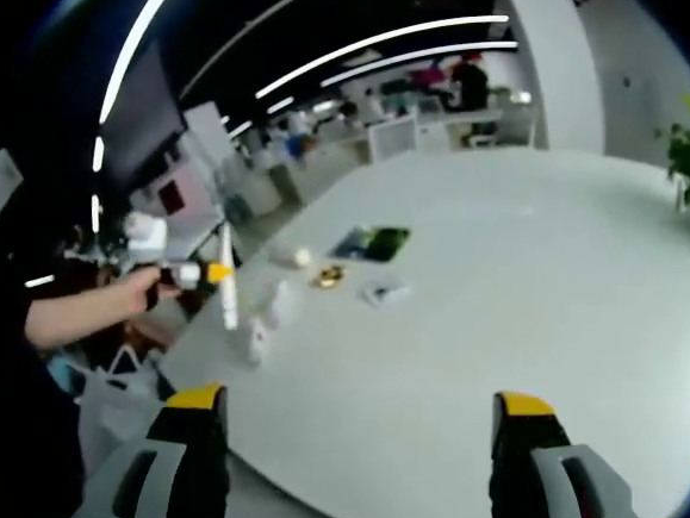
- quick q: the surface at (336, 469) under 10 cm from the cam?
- no
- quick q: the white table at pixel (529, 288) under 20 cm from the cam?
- no
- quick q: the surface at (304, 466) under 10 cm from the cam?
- no
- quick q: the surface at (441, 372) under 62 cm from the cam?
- yes
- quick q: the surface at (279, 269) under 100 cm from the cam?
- yes
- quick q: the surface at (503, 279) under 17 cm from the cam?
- no
